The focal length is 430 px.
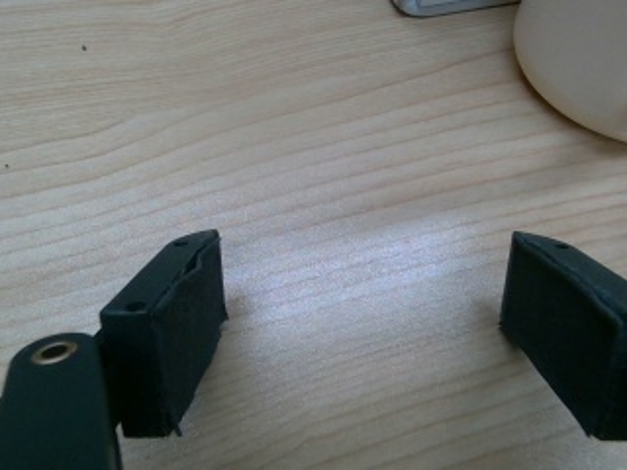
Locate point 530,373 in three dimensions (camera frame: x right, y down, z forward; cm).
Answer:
(5.1, 3.2, 9.8)

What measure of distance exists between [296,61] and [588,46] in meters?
0.090

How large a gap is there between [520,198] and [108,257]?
0.116 m

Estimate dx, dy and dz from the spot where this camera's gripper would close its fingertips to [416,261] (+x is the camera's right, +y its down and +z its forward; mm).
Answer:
(15, 1, 0)

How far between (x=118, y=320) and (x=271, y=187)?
70 millimetres

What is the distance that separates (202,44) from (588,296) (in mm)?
147

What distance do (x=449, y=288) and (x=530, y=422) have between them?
3.5 cm

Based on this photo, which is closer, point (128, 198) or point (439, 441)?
point (439, 441)

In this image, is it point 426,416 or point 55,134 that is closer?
point 426,416

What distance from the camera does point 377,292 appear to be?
0.108 metres

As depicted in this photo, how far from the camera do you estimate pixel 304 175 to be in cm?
12.7

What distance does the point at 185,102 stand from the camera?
0.142 metres

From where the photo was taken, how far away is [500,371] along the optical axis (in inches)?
3.88

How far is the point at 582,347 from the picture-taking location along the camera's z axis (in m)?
0.067

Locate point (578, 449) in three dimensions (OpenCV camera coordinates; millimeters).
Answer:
(58, 47, 90)

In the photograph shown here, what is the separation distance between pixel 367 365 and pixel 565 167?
0.284 ft

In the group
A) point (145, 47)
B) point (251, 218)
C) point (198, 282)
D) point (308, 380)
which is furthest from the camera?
point (145, 47)

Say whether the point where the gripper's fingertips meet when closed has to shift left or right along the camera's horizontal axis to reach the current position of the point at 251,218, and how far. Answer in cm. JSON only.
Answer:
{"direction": "left", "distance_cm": 3.0}

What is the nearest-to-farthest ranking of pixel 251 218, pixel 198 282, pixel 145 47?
1. pixel 198 282
2. pixel 251 218
3. pixel 145 47

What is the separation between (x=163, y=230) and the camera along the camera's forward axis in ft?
0.386

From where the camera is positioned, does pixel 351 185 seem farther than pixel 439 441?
Yes

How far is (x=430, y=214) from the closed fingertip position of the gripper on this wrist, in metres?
0.025

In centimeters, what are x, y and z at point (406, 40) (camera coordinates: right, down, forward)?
(3.5, -7.3, 15.7)

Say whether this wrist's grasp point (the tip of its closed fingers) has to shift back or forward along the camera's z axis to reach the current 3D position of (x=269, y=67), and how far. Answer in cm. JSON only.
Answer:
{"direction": "forward", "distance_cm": 3.7}

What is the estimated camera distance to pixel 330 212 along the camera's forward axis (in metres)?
0.120

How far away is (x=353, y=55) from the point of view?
0.153 meters

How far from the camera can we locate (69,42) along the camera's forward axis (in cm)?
15.7
